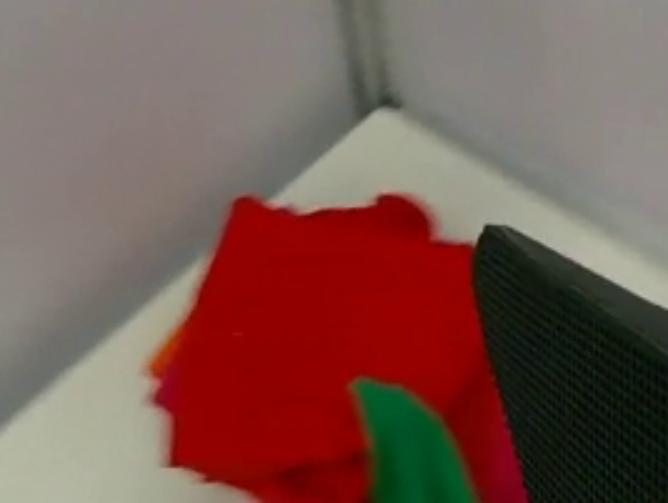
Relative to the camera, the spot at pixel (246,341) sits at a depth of 63.4 centimeters.
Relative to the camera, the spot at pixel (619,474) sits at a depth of 11.0 centimeters.
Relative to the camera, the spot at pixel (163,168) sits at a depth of 75.5 centimeters.
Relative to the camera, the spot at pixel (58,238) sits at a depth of 70.8 centimeters.
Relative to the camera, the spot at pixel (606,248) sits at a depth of 75.5 centimeters.
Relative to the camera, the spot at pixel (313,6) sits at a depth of 79.1 centimeters.
